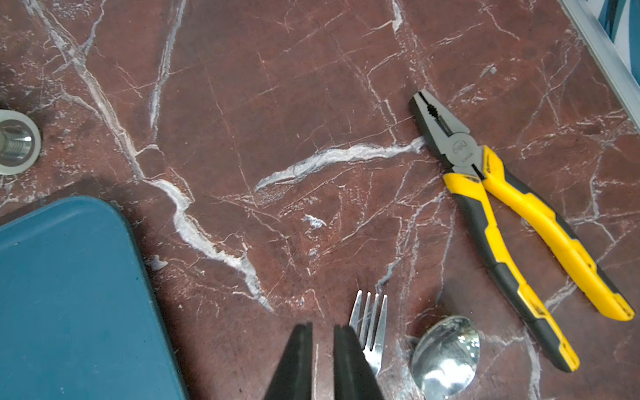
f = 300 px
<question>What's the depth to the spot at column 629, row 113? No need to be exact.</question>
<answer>8 in.</answer>
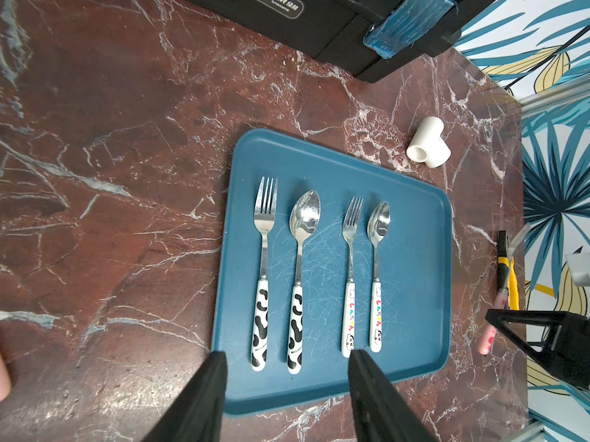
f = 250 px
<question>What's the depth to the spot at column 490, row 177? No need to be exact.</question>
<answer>21 in.</answer>
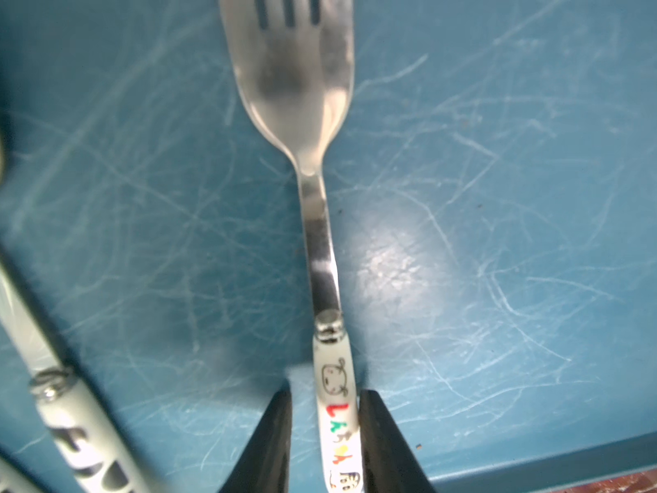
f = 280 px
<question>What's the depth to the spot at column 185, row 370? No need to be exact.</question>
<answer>3 in.</answer>
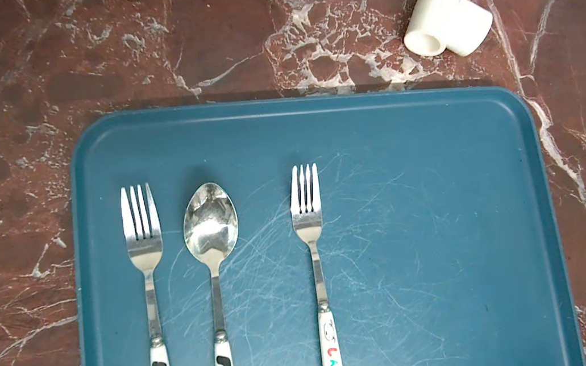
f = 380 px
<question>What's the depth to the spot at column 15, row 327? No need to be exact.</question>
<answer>9 in.</answer>
